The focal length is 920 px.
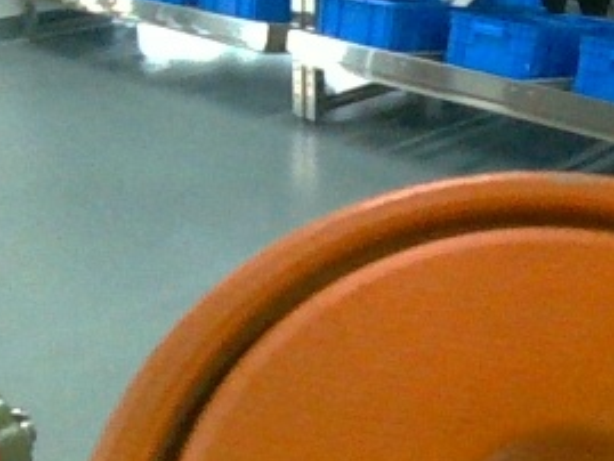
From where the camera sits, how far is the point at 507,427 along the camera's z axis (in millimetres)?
112

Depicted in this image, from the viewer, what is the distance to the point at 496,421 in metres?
0.112

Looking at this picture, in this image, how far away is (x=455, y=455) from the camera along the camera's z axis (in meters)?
0.110

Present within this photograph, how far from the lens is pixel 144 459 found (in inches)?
4.36

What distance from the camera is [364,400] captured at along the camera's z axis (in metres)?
0.113

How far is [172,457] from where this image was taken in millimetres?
111

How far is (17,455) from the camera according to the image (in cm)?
53.0
